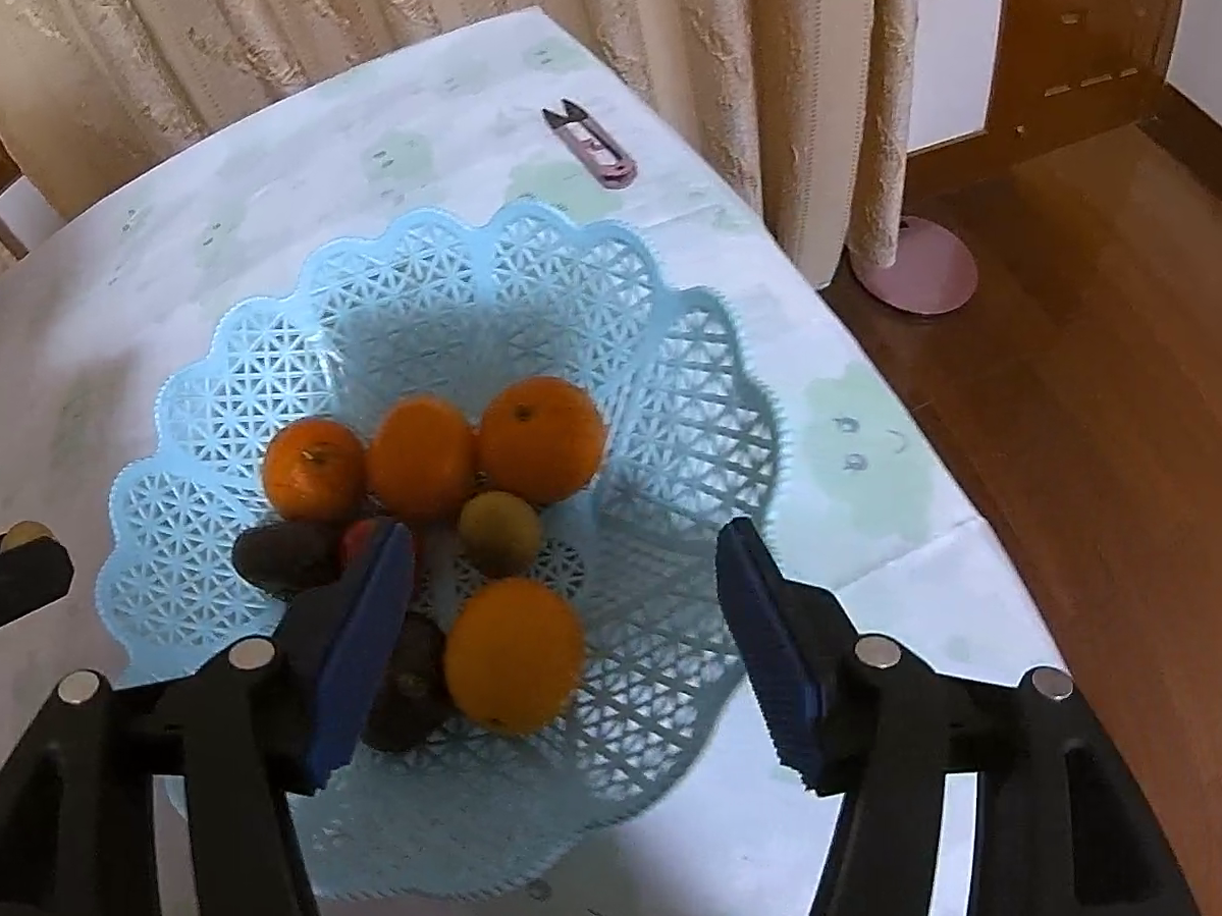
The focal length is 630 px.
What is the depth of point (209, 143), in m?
0.448
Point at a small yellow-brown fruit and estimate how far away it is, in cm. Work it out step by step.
Pixel: (500, 529)
Opposite edges: (459, 537), (543, 531)
Size in pixels = sqrt((543 - 459)^2 + (537 - 531)^2) = 84 px
Real size: about 2.5 cm
Distance = focal length * real size / size in pixels = 630 * 2.5 / 84 = 18.8 cm
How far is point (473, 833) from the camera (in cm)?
11.4
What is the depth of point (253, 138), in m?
0.441
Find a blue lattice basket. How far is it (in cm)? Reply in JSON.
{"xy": [669, 359], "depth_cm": 18.4}
